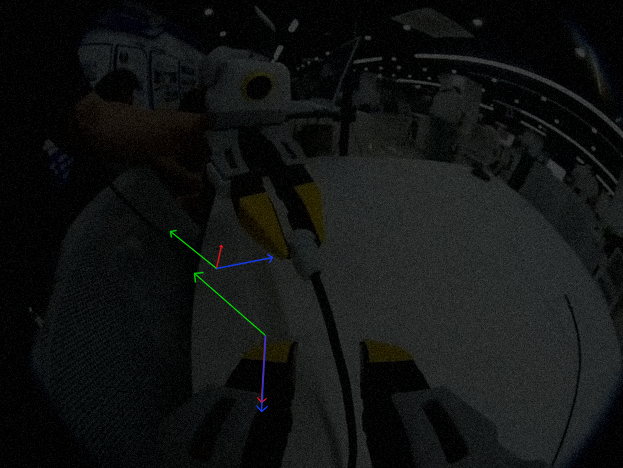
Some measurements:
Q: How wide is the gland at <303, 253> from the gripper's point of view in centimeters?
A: 1.9 cm
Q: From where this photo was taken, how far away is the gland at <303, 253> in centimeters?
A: 12.8 cm
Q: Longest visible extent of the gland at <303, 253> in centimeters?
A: 3.1 cm
